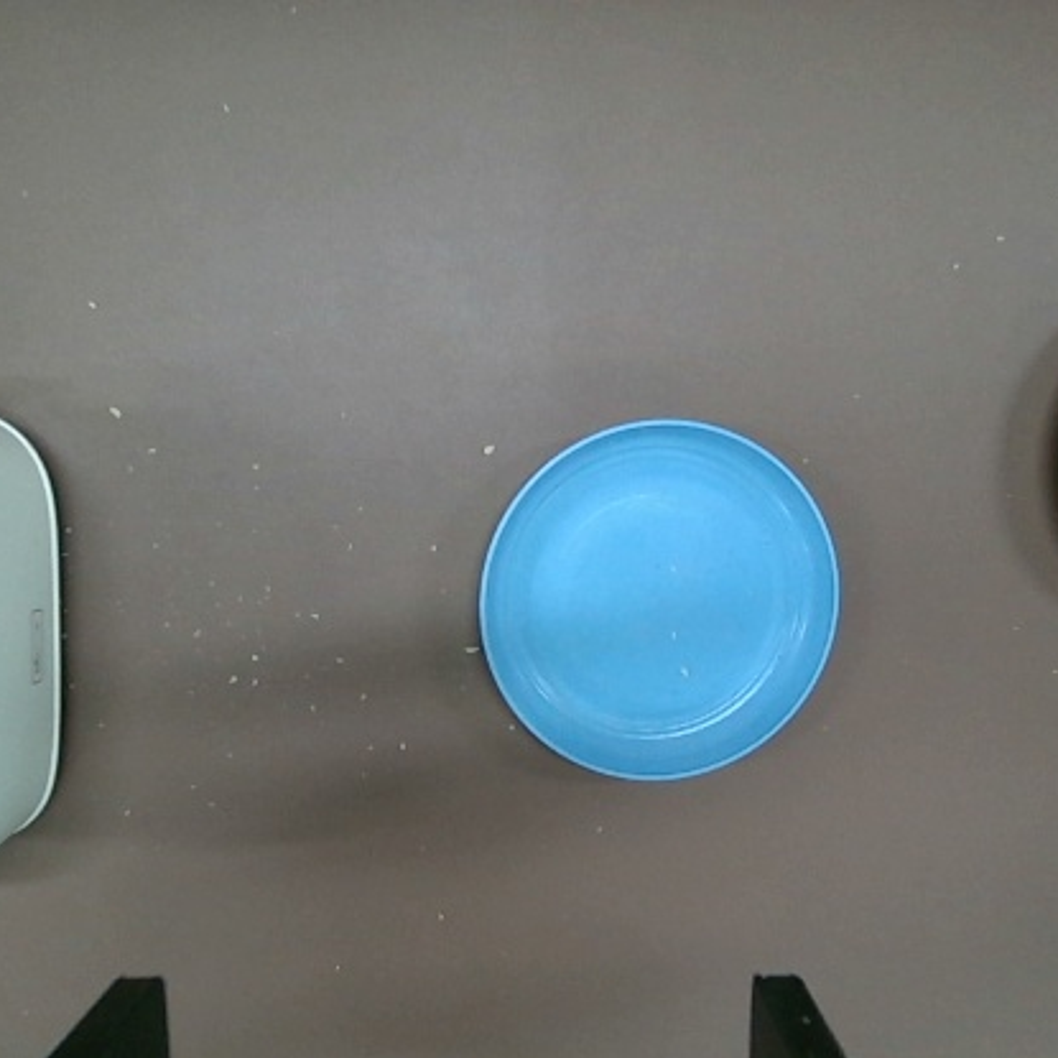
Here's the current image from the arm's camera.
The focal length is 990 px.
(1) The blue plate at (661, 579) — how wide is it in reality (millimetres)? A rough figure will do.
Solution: 199
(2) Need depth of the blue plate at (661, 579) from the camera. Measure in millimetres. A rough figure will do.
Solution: 553
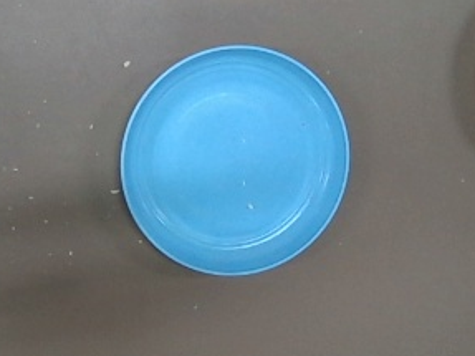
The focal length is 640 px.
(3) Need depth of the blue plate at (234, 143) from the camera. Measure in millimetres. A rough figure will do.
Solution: 562
